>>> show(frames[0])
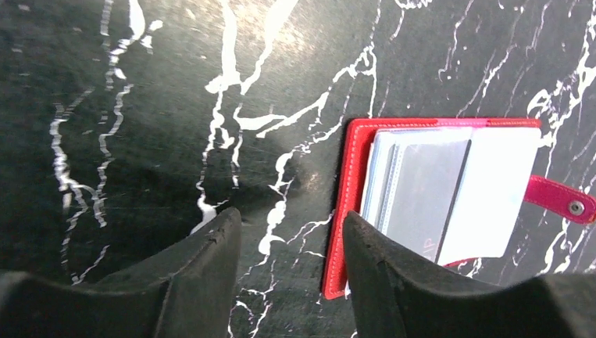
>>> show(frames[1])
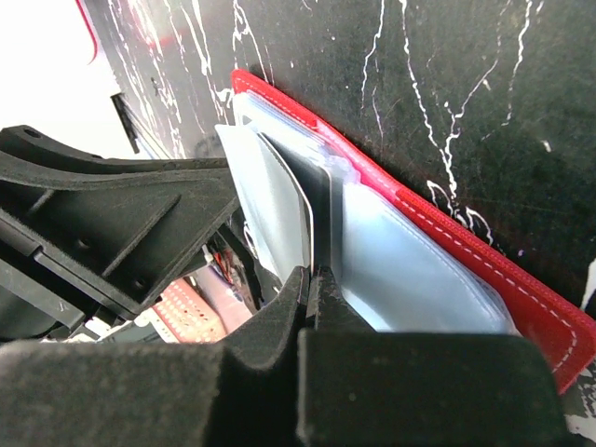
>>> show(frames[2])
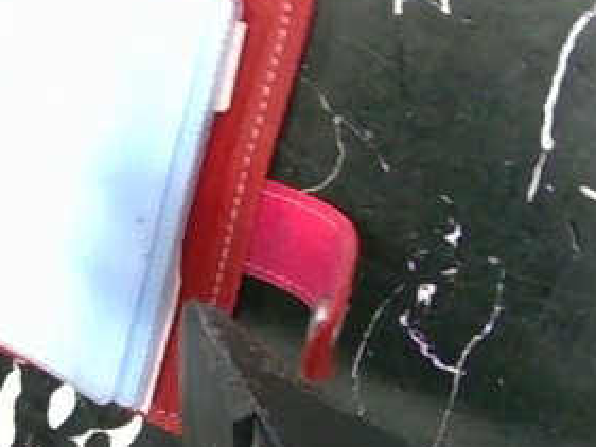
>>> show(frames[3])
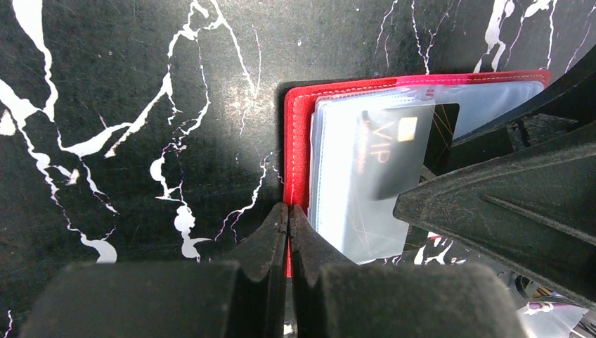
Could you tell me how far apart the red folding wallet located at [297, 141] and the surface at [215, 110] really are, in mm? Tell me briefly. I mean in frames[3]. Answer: Roughly 37 mm in a straight line.
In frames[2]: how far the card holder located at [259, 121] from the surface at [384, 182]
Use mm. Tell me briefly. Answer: Roughly 28 mm.
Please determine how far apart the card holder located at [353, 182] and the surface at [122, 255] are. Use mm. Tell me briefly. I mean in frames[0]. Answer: approx 108 mm
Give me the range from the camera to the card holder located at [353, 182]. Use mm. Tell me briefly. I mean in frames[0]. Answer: Close to 168 mm.
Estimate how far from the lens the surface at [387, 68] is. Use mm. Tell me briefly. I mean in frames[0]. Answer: Looks like 161 mm.
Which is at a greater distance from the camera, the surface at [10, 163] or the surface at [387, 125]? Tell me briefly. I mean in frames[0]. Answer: The surface at [387, 125] is the farther one.
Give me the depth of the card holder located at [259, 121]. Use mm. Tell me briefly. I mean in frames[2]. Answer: It's about 190 mm away.
